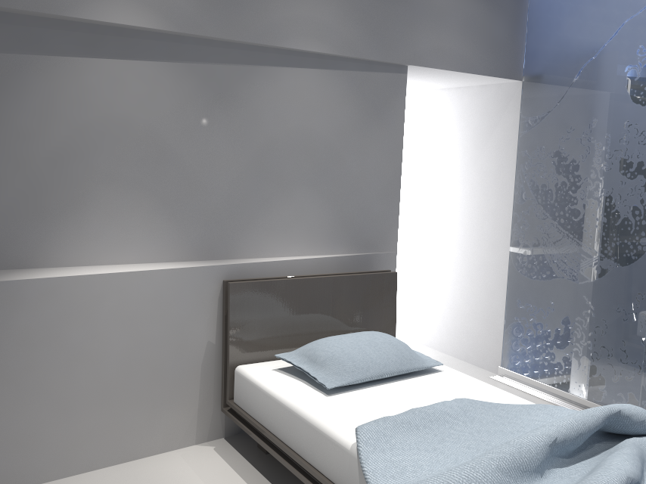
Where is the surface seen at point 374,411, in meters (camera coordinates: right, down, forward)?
(0.21, 0.69, 2.76)

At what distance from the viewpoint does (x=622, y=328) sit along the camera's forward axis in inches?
151

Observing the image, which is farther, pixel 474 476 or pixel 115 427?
pixel 115 427

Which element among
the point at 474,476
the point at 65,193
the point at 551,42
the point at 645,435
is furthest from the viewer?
the point at 551,42

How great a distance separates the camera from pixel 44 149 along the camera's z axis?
9.61 feet

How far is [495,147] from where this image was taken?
464cm

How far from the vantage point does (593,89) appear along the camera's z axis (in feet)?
13.0

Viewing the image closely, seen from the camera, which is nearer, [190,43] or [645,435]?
[645,435]

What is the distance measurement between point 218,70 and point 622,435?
2.40 metres

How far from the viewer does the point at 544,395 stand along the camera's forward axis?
4.29 metres

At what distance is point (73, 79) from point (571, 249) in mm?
2971

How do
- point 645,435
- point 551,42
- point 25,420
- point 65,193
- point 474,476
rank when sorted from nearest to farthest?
point 474,476, point 645,435, point 25,420, point 65,193, point 551,42

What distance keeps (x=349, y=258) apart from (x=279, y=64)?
3.73 feet

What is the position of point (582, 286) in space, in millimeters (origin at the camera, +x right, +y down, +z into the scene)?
(1552, 269, 4060)

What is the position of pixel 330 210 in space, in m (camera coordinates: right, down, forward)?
(0.04, -0.18, 3.77)

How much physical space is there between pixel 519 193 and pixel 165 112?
7.95 feet

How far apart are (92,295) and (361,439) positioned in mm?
1358

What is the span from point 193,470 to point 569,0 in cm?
341

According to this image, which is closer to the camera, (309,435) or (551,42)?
(309,435)

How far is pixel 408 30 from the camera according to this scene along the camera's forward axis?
3844mm

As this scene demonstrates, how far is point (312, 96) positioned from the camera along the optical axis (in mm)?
3606

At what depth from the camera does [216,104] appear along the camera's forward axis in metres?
3.32

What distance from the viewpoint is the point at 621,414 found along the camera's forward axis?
2439 mm
